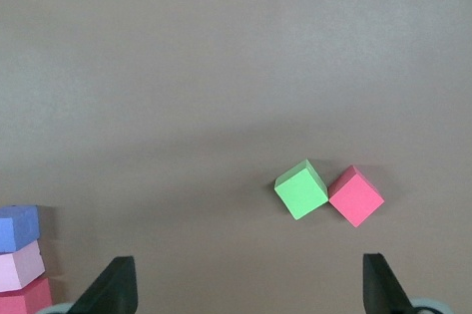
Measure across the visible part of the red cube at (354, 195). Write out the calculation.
True size ~ 6.4 cm
Opposite edges: (338, 211), (369, 182)
Apparent size = sqrt((369 - 338)**2 + (211 - 182)**2) = 42 px
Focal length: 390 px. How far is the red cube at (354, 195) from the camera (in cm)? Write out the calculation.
Distance = focal length * true size / apparent size = 390 * 6.4 / 42 = 59.4 cm
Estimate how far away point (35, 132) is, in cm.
65.7
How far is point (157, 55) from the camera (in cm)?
62.9
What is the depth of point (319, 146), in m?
0.628
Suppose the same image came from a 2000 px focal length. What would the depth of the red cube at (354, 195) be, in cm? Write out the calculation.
Distance = focal length * true size / apparent size = 2000 * 6.4 / 42 = 304.8 cm
